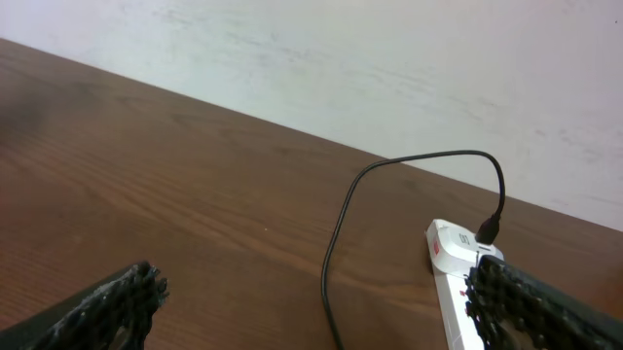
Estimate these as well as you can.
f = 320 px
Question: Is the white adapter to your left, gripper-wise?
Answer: nope

